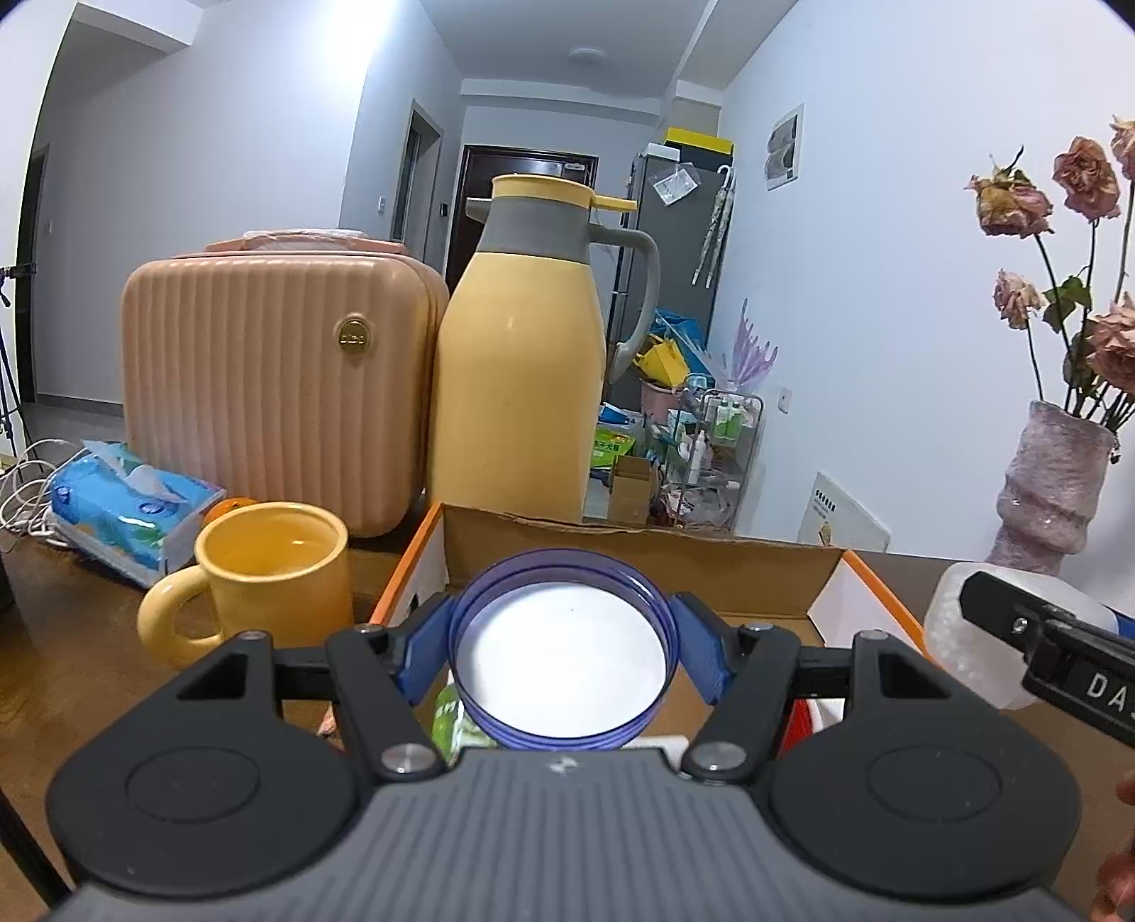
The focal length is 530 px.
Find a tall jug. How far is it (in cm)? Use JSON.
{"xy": [522, 369], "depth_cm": 37.7}
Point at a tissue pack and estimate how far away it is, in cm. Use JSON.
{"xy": [135, 504], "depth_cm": 29.2}
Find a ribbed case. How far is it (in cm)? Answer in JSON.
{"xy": [277, 384], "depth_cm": 36.6}
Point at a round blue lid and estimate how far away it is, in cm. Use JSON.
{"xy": [561, 657], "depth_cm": 14.1}
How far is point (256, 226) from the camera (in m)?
2.191
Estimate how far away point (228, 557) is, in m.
0.282
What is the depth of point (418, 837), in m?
0.045
